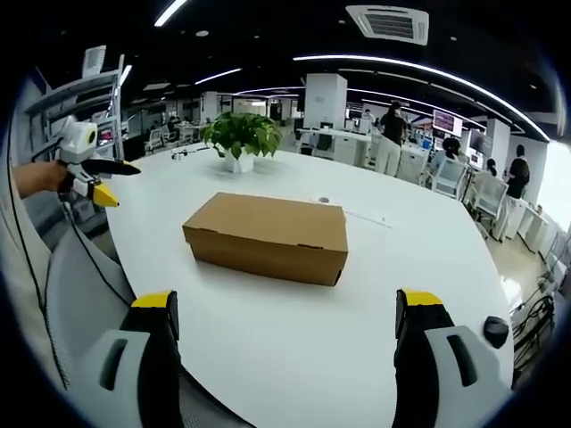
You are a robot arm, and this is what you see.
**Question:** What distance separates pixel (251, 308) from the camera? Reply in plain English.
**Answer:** Maybe 27.3 centimetres.

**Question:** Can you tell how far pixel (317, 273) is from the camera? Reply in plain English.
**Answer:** I'd estimate 30.7 centimetres.

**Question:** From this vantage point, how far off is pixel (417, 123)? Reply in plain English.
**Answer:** Maybe 454.6 centimetres.

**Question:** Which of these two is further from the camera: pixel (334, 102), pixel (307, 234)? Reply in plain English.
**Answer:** I'd go with pixel (334, 102).

